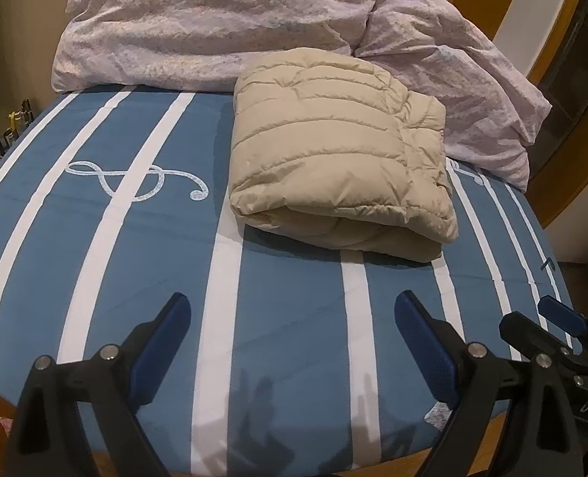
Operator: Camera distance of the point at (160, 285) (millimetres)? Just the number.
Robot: 221
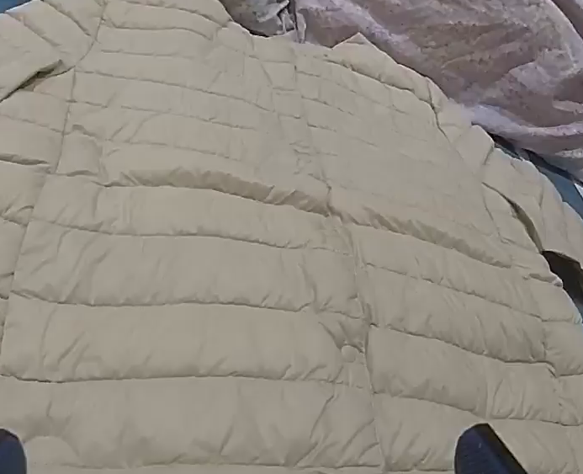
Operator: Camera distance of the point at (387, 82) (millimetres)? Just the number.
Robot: 594
